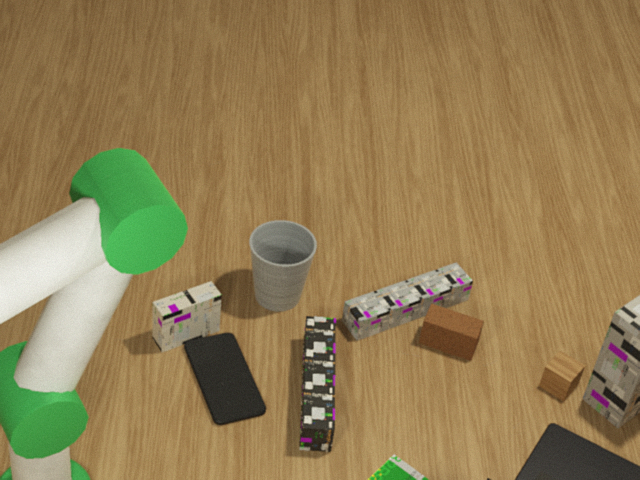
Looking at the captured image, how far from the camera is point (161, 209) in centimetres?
114.6

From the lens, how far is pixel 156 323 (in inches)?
63.24

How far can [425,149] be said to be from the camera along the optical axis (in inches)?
78.75

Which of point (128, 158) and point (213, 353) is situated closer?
point (128, 158)

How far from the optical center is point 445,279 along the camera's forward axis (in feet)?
5.652

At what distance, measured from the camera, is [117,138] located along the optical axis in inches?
76.57

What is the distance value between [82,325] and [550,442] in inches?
25.72

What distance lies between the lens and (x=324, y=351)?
159.3cm

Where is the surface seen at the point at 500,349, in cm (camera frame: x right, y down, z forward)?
(24.8, 15.0, 168.8)

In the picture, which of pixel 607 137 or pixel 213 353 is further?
pixel 607 137

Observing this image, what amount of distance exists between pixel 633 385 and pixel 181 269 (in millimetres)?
638

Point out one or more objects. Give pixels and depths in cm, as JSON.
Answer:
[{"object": "box", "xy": [318, 385], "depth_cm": 155.0}]

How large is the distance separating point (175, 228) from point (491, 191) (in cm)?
87.0

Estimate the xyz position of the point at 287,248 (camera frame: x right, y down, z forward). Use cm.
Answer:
(-4.5, 1.2, 171.1)

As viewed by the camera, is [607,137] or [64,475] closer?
[64,475]

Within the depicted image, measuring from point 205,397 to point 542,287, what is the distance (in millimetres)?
535

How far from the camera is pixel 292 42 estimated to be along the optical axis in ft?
7.188

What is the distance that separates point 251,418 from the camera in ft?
5.114
